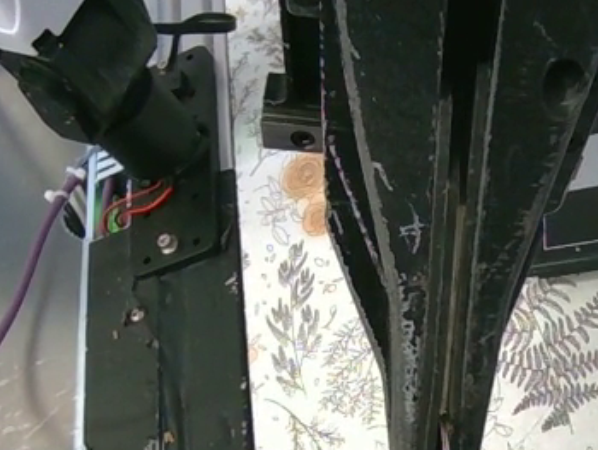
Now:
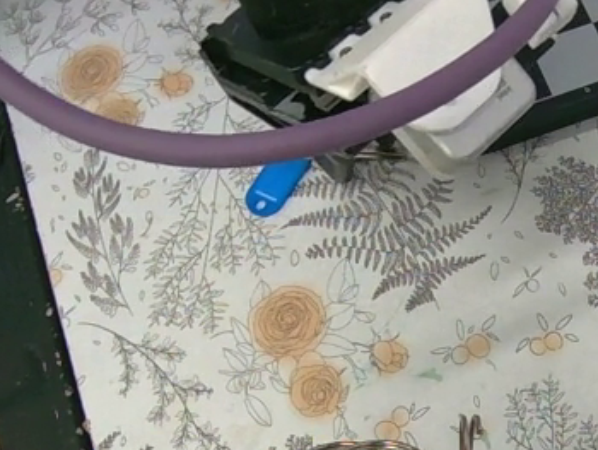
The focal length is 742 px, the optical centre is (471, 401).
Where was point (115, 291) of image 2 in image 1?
[296, 374]
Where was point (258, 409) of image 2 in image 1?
out of view
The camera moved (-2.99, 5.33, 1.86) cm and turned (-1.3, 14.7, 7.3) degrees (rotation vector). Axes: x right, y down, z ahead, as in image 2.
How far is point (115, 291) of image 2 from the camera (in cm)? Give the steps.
Same point in image 1: (296, 374)
Lens distortion: small
Corrected for the turn = (296, 374) rotated by (1.3, -14.7, -7.3) degrees = (74, 391)
Disparity in y = 391 - 291 = 100 px
Pixels from centre = 391 - 401 = -10 px
Depth = (focal length * move down - pixels from centre * move ahead) / disparity = (742 * 5.33 - (-10) * 1.86) / 100 = (3954.86 - (-18.6)) / 100 = 3973.46 / 100 = 39.7 cm
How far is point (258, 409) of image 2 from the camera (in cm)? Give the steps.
Same point in image 1: out of view, so can't triangulate
Estimated depth ~ 36.5 cm
